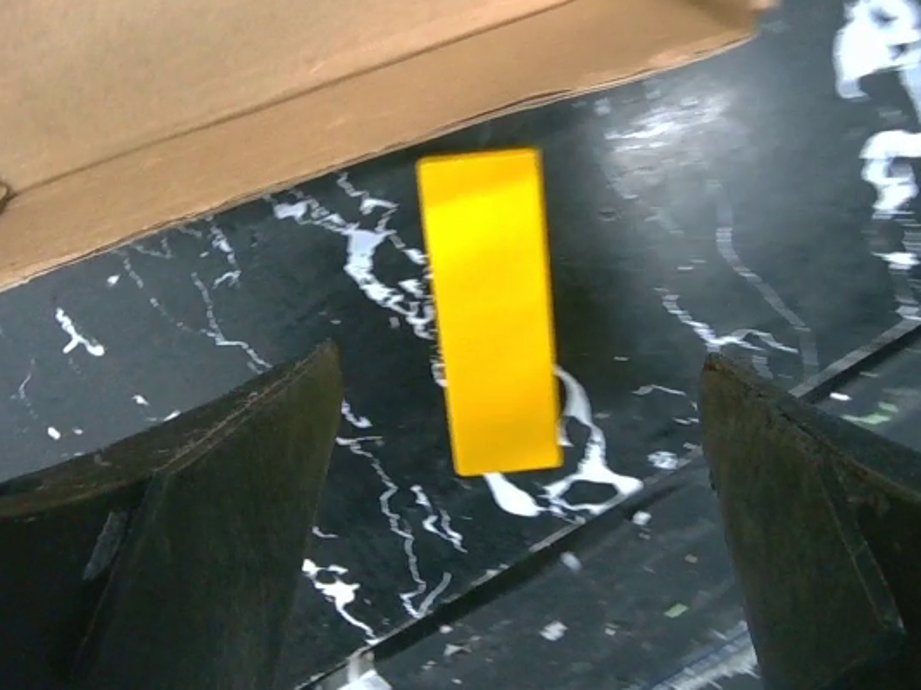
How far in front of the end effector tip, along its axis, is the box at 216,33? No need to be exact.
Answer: 6 centimeters
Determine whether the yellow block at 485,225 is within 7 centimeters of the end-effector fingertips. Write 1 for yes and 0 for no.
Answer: 1
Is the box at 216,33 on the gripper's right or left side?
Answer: left
